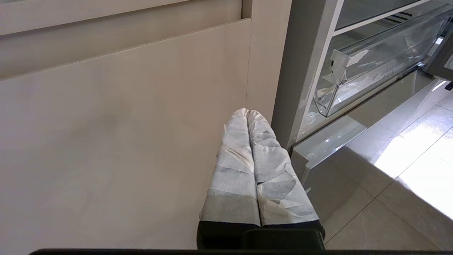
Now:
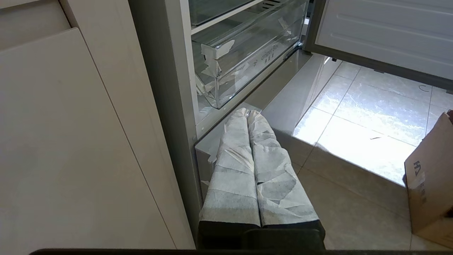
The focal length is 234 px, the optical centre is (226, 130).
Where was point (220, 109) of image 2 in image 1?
[326, 118]
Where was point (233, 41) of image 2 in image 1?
[366, 51]
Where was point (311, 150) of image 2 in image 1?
[389, 183]
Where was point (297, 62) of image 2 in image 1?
[413, 84]
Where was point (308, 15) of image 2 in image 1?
[443, 35]
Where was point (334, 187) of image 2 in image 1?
[411, 232]
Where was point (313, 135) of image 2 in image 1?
[395, 167]
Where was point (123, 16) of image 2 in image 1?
[286, 12]
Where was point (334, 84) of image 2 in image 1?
[435, 116]
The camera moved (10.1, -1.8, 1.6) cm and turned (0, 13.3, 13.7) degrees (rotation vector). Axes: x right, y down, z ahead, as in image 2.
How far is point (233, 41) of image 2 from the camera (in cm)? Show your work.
Match in image 1: (366, 51)
Lens distortion: small
Corrected for the turn = (366, 51) rotated by (0, -13.3, -13.7) degrees = (281, 36)
Shift in x = 281 − 233 = 48 px
Pixels from centre = 281 − 226 = 55 px
Depth = (focal length × move right − pixels from centre × move ahead) / shift = (234 × 10.1 − 55 × 1.6) / 48 = (2363.4 − 88) / 48 = 2275.4 / 48 = 47.4 cm
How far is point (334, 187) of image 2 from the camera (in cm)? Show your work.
Match in image 1: (411, 232)
Lens distortion: small
Corrected for the turn = (411, 232) rotated by (0, -13.3, -13.7) degrees = (351, 183)
Shift in x = 351 − 334 = 17 px
Pixels from centre = 351 − 226 = 125 px
Depth = (focal length × move right − pixels from centre × move ahead) / shift = (234 × 10.1 − 125 × 1.6) / 17 = (2363.4 − 200) / 17 = 2163.4 / 17 = 127.3 cm
